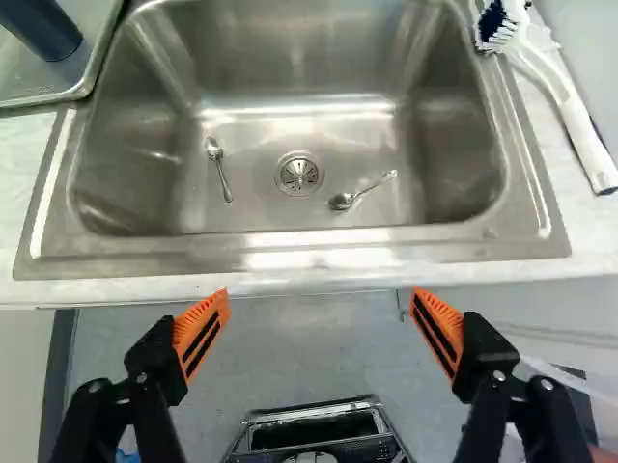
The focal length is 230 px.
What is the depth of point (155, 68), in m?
0.399
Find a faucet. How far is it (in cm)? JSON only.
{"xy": [215, 151], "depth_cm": 50.7}
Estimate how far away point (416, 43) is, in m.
0.430
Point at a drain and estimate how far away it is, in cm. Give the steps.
Position in the image: (299, 176)
Endpoints: (275, 174), (321, 174)
Span in the image = 321 − 275 = 46 px
Physical span ≈ 10.1 cm
Distance from the camera = focal length × physical span / span in the image = 230 × 10.1 / 46 = 50.5 cm
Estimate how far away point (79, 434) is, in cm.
8.1
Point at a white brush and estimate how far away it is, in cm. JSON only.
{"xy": [503, 23], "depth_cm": 28.7}
